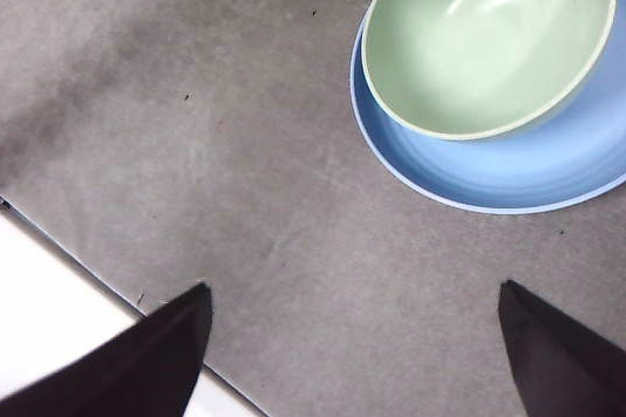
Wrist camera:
In gripper-forward terms, how far away is the bowl at [487, 24] from the tips (centimeters)? Leave out the unit. Answer: 25.4
Up or down, and how much, to bring the fingers in line with the bowl at [487, 24] in the wrist camera picture (centimeters)? Answer: 3.8 up
Camera-to-plate at [604, 139] range (centimeters)? Leave out the unit. Answer: 30.1
Which way should the end effector shift to line up with the plate at [604, 139], left or right? Answer: right
